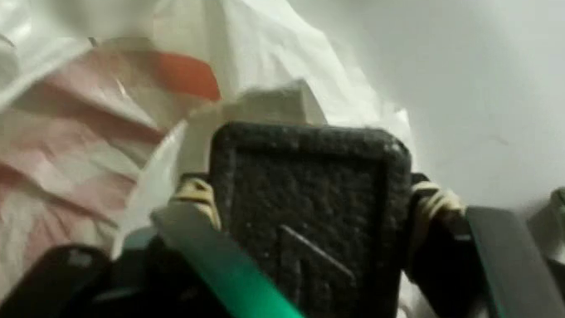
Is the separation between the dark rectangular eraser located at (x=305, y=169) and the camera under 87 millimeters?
No.

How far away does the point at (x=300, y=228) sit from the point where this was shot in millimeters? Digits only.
146

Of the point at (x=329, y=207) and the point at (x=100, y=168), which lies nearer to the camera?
point at (x=329, y=207)

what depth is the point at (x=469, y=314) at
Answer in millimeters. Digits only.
140

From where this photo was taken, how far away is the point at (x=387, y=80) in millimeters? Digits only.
356

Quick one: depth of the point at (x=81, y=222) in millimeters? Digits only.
344

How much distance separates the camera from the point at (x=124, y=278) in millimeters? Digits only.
115

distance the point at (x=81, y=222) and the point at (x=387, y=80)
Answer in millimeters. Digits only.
194

